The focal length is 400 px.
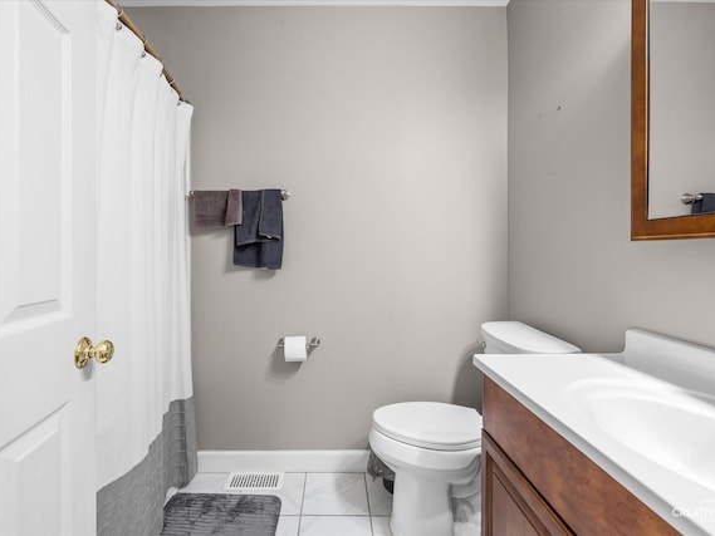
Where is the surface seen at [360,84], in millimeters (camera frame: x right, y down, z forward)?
(15, -947, 2039)

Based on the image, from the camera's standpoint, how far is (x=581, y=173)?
55.5 inches

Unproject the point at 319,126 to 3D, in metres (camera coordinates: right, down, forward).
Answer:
(-0.19, -0.73, 2.05)

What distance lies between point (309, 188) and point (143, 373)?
1126 mm

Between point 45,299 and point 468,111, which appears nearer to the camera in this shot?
point 45,299

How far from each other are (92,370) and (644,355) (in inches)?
54.2

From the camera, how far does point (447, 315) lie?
207 cm

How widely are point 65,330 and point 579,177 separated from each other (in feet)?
5.22

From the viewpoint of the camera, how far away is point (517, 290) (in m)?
1.95

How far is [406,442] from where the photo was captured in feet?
4.85

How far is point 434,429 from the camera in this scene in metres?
1.55

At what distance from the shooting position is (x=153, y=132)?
5.20ft

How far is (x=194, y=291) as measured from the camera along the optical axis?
80.9 inches

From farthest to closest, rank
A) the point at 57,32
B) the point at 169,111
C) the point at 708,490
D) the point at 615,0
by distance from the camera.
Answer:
the point at 169,111 → the point at 615,0 → the point at 57,32 → the point at 708,490

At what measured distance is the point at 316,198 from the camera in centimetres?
205

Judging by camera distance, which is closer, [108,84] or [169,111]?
[108,84]

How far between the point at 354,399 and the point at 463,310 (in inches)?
29.0

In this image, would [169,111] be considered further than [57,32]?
Yes

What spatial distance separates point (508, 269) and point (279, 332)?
48.8 inches

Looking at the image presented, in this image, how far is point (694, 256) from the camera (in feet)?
3.12

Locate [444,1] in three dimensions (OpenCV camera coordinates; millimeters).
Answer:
(444, -1358, 2004)

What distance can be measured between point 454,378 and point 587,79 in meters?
1.46

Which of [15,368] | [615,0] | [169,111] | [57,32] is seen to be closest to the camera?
[15,368]
